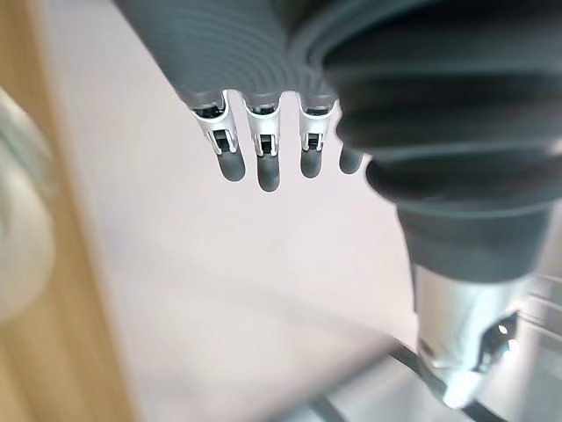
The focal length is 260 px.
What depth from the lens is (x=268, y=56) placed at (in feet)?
0.218

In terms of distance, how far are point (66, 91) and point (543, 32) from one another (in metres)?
0.269

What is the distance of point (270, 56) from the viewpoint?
66 mm

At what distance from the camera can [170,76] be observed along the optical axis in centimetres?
8.2

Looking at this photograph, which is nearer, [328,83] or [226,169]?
[328,83]

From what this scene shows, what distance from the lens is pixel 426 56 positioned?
0.043 metres

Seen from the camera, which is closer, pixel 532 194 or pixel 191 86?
pixel 532 194

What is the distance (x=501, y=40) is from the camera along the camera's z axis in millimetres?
39

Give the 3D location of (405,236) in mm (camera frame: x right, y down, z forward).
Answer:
(29, 5, 66)

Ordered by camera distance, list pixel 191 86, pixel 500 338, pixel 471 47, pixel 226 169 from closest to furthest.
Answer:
1. pixel 471 47
2. pixel 500 338
3. pixel 191 86
4. pixel 226 169

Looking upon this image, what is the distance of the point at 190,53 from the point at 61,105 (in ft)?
0.655

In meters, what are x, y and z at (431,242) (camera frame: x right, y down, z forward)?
(0.031, 0.005, 0.057)

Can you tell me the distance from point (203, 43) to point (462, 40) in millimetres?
56

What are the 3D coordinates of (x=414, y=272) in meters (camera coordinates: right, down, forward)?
(0.032, 0.014, 0.068)

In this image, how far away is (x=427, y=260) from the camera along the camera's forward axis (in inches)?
2.40

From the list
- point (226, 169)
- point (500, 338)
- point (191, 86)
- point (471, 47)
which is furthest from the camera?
point (226, 169)

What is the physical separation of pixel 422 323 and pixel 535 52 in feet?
0.203

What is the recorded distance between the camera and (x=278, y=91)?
85 mm

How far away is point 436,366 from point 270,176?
0.124 meters

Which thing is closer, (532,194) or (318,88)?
(532,194)

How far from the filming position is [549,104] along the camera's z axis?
4.2 centimetres

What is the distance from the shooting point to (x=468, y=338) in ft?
0.204
